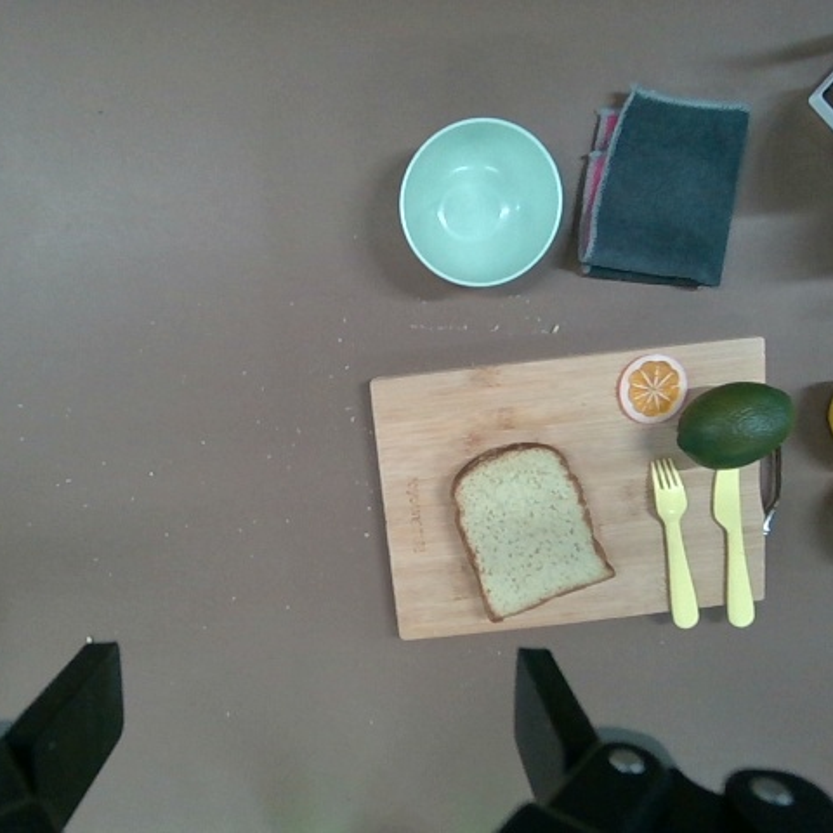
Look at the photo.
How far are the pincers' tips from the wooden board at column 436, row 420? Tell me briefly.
It's 413 mm.

